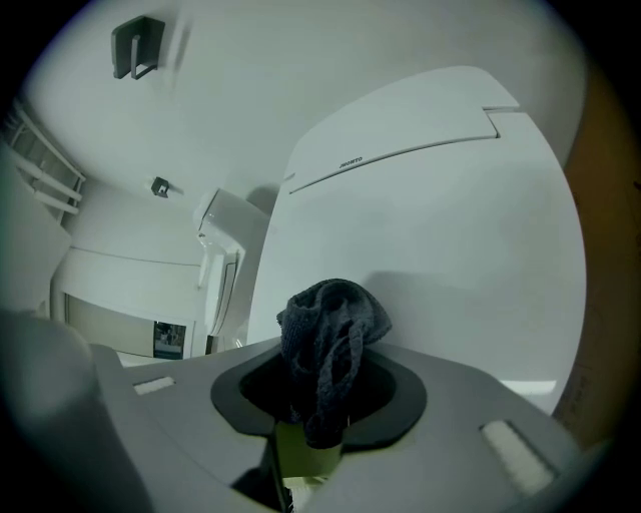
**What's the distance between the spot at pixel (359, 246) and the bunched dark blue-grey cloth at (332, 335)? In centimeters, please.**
Approx. 9 centimeters.

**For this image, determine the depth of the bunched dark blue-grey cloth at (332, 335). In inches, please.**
Approx. 3 inches.

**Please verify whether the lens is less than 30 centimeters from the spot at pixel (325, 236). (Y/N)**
Y.

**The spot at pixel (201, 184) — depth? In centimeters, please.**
Approx. 82 centimeters.

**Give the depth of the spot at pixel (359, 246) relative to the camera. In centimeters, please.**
Approx. 14 centimeters.

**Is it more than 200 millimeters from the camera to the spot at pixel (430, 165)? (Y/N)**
N.

